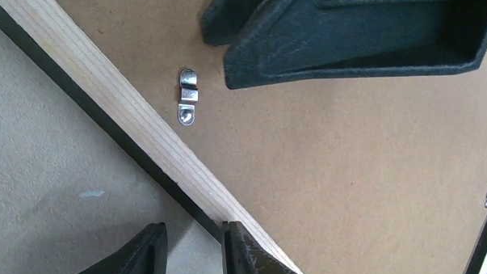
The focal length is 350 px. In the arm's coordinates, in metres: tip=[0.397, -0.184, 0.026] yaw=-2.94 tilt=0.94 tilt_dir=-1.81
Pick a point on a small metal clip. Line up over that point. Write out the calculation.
Small metal clip: pixel (187, 75)
Going straight down, the gripper lands at: (182, 225)
Gap right in the picture ≈ -0.004 m
Gap up in the picture ≈ 0.065 m
Picture right, in the arm's axes = (cos(yaw), sin(yaw)) = (cos(-2.94), sin(-2.94)) = (-0.980, -0.200)
Picture up, in the arm's axes = (-sin(yaw), cos(yaw)) = (0.200, -0.980)
Move = gap right * picture right + gap up * picture up = -0.004 * (-0.980, -0.200) + 0.065 * (0.200, -0.980) = (0.017, -0.063) m
Target = tip + move = (0.397, -0.184) + (0.017, -0.063) = (0.414, -0.247) m
Length of the move = sqrt(0.017^2 + (-0.063)^2) = 0.065 m
Lined up already (within 0.02 m)? 0.065 >= 0.02, so no
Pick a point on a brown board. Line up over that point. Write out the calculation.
Brown board: pixel (358, 162)
Going straight down, the gripper lands at: (182, 225)
Gap right in the picture ≈ 0.121 m
Gap up in the picture ≈ 0.030 m
Picture right, in the arm's axes = (cos(yaw), sin(yaw)) = (cos(-2.94), sin(-2.94)) = (-0.980, -0.200)
Picture up, in the arm's axes = (-sin(yaw), cos(yaw)) = (0.200, -0.980)
Move = gap right * picture right + gap up * picture up = 0.121 * (-0.980, -0.200) + 0.030 * (0.200, -0.980) = (-0.113, -0.054) m
Target = tip + move = (0.397, -0.184) + (-0.113, -0.054) = (0.284, -0.238) m
Length of the move = sqrt((-0.113)^2 + (-0.054)^2) = 0.125 m
Lined up already (within 0.02 m)? 0.125 >= 0.02, so no
